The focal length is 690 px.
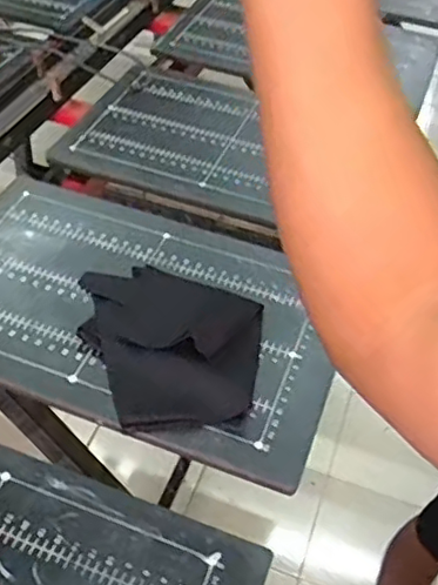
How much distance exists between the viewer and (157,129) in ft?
4.571

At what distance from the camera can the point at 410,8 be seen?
6.510 ft

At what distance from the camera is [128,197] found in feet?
4.089

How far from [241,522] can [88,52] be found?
3.982ft

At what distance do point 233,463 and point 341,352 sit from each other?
0.457 m

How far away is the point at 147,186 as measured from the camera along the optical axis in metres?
1.257

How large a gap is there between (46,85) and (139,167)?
32.0 centimetres

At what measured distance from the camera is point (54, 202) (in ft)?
3.864

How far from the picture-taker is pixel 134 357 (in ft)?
2.932

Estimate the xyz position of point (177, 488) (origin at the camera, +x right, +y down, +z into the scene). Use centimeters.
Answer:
(-10.6, 50.8, 175.4)

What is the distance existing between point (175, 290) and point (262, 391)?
21.0cm

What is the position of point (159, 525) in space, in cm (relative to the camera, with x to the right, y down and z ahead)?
(-6.6, 25.7, 74.1)

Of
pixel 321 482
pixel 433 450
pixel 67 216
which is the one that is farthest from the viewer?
pixel 321 482

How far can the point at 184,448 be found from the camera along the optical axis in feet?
2.712

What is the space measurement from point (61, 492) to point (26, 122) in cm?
82.8

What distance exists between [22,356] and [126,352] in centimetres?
14.2

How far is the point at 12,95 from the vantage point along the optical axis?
1420mm

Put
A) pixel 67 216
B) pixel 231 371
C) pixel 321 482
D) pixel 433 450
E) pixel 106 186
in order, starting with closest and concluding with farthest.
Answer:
pixel 433 450
pixel 231 371
pixel 67 216
pixel 106 186
pixel 321 482

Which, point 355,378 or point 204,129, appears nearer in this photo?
point 355,378

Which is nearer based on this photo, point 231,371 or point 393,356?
point 393,356

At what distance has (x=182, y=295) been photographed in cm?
99.4

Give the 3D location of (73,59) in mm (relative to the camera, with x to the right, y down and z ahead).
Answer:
(-314, -498, 1508)

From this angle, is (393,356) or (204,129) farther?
(204,129)
